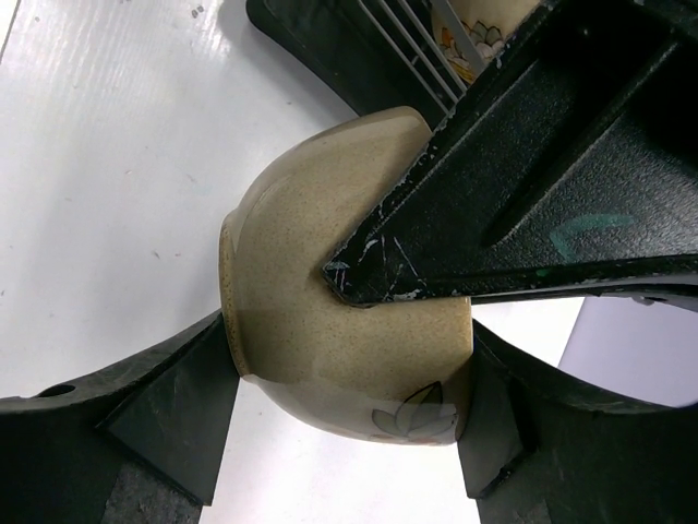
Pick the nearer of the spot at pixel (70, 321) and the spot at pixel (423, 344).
The spot at pixel (423, 344), I think.
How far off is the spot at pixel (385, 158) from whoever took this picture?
That's 10.8 centimeters.
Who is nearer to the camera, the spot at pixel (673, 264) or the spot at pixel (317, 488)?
That would be the spot at pixel (673, 264).
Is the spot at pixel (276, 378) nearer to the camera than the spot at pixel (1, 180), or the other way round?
That's the spot at pixel (276, 378).
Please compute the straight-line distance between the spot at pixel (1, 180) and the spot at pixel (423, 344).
Approximately 27.3 centimeters.
